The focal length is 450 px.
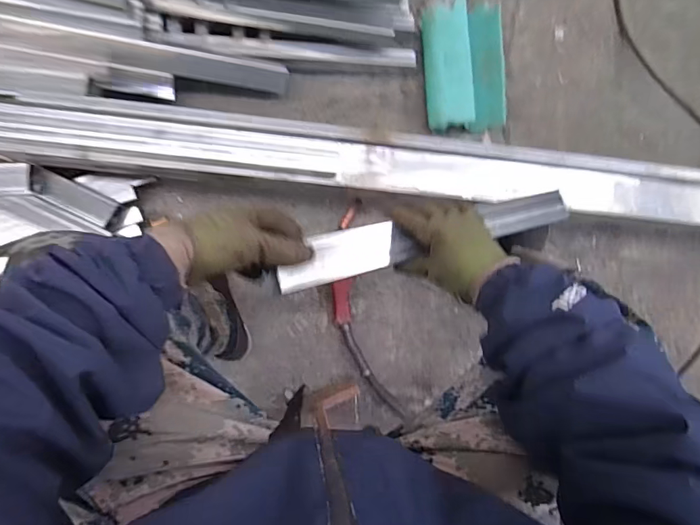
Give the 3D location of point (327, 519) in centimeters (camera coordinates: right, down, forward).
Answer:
(-1.2, 14.4, 25.4)

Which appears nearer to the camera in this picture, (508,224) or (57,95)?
(508,224)

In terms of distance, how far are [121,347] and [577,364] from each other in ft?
1.229

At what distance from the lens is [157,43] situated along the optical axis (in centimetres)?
82.9

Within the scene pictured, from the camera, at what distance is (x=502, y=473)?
0.465m

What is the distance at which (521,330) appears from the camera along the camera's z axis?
414 millimetres

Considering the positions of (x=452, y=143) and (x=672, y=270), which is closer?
(x=452, y=143)

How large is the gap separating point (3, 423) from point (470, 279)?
40.0cm

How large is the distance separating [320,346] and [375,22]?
63.2 centimetres

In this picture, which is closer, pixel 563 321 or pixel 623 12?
pixel 563 321

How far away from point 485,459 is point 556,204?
0.414 metres

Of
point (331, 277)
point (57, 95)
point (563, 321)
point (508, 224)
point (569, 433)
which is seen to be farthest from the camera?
point (57, 95)

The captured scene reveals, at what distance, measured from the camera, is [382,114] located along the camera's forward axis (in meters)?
0.948

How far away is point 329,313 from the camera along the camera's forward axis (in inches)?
35.58

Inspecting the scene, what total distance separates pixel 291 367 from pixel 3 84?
2.178ft

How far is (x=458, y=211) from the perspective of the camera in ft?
1.777

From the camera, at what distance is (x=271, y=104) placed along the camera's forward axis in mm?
915

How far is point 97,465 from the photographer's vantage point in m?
0.352

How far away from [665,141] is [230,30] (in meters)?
0.955

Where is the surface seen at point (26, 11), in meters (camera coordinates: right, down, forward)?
(-0.557, -0.435, 0.801)

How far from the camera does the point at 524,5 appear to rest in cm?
97.1

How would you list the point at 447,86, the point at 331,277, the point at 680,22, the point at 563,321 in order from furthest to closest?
the point at 680,22 > the point at 447,86 > the point at 331,277 > the point at 563,321

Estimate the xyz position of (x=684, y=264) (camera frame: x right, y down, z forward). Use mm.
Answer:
(752, 4, 960)
